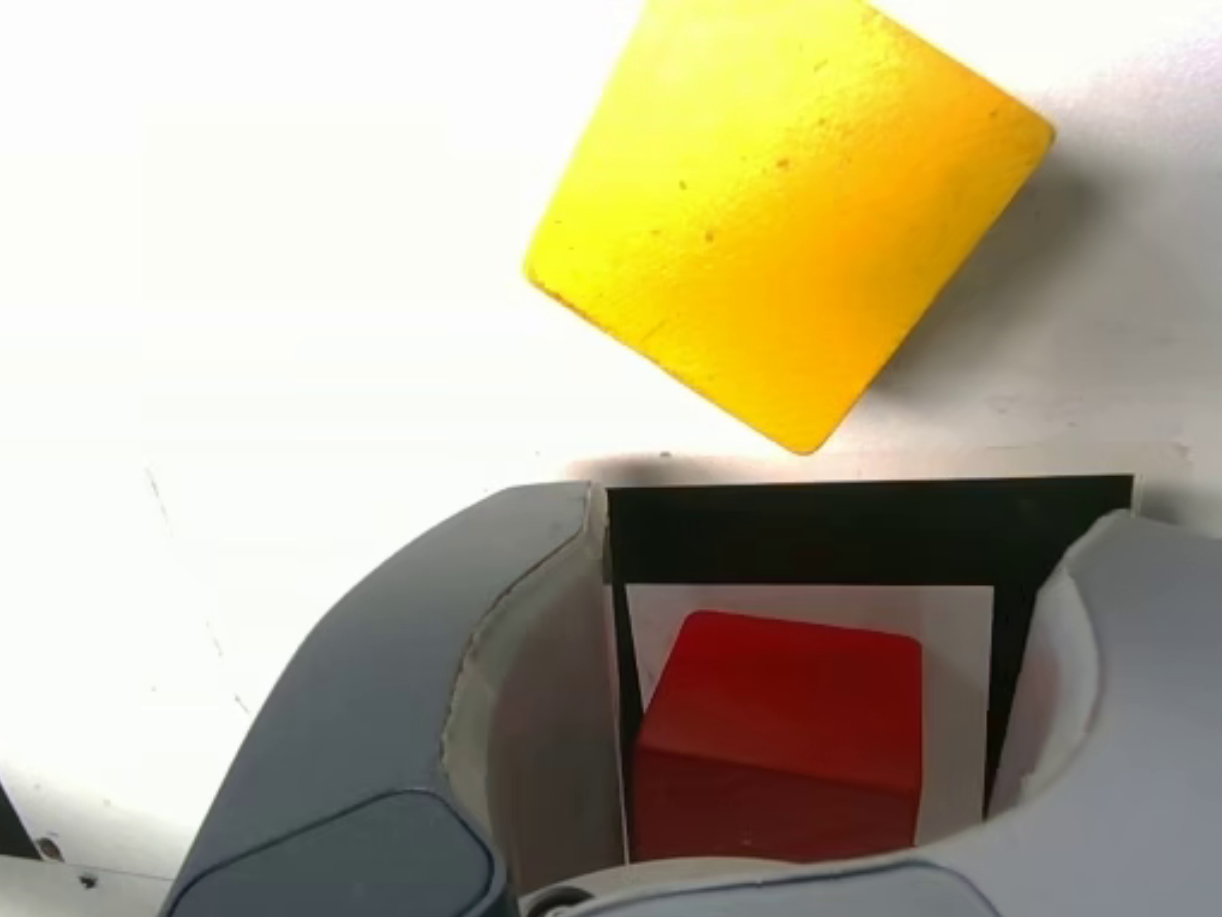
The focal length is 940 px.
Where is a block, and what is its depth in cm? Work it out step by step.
Position in the image: (786, 174)
Edges: (608, 84), (934, 296)
Apparent size = √((934 − 608)² + (296 − 84)²) = 389 px
Physical size ≈ 4.0 cm
Depth = focal length × physical size / apparent size = 940 × 4.0 / 389 = 9.7 cm
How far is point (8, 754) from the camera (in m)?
0.248
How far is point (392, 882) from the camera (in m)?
0.068
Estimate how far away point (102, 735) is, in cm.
23.2
